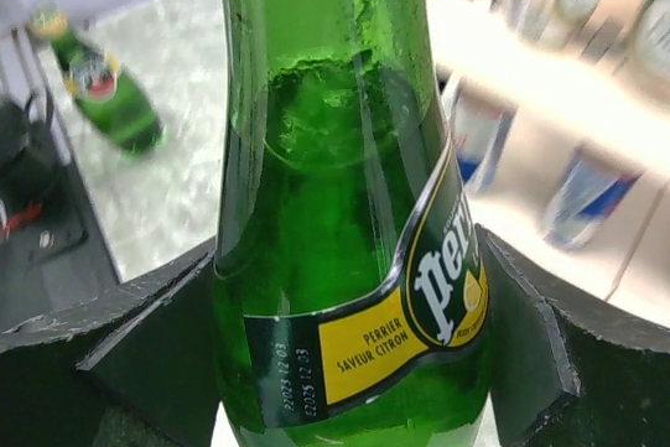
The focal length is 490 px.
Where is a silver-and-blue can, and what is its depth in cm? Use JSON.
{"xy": [593, 186], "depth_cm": 37.1}
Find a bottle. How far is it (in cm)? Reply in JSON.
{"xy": [109, 98], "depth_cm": 50.0}
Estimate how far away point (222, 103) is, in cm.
61.0
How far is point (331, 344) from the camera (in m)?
0.077
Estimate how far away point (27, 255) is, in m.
0.511
